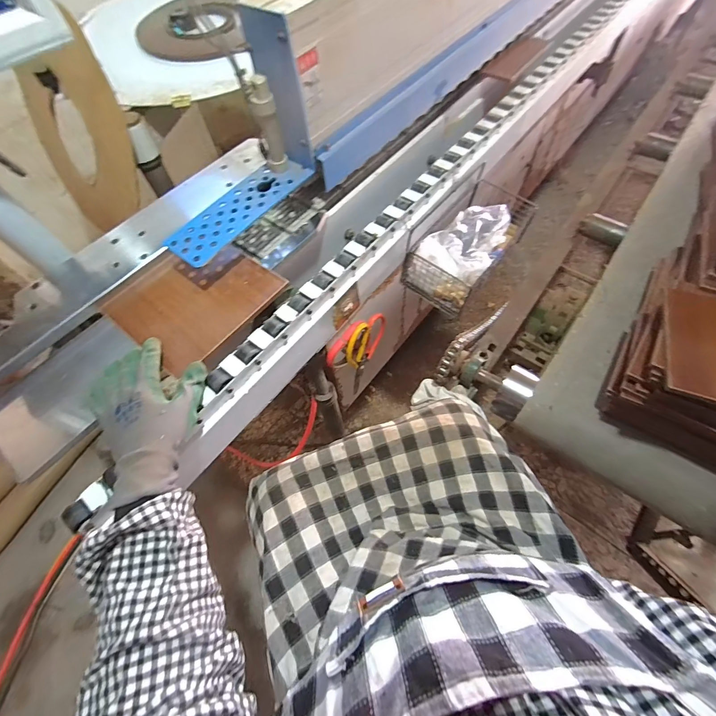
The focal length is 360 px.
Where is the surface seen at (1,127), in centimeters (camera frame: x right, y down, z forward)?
(-140.5, -90.7, 140.0)

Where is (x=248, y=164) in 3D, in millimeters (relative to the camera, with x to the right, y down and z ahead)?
(-191, -338, 620)

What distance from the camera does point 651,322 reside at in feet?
1.889

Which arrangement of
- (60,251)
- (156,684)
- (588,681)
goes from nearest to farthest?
(588,681) < (156,684) < (60,251)

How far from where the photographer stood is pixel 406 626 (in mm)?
249

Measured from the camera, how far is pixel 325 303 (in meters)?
0.526

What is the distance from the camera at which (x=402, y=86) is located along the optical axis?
606 millimetres

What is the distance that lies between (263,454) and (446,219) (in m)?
1.046

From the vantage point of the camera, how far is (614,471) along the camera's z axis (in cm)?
61.3

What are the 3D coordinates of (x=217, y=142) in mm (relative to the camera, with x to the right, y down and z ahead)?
(-883, -1350, 2227)

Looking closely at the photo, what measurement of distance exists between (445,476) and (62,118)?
1271 millimetres

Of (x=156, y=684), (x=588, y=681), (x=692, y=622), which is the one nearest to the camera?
(x=588, y=681)

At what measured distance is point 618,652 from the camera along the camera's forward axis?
8.14 inches

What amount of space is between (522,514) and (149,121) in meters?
1.155

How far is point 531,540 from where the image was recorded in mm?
475

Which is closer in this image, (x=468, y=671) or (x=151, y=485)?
(x=468, y=671)

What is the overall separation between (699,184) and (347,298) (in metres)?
1.022

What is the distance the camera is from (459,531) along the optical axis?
507mm

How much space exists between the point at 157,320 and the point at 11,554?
1484 millimetres

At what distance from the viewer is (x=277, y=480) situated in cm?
57.4

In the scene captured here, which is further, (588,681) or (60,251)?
(60,251)

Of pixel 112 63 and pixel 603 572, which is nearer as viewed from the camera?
pixel 112 63

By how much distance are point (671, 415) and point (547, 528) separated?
261 mm
